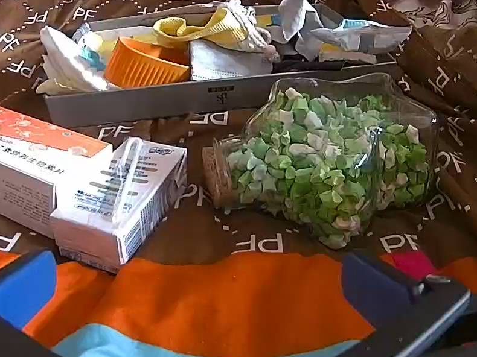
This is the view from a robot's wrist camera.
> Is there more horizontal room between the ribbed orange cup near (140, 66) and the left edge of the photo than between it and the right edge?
no
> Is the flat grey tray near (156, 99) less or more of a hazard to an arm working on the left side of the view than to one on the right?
more
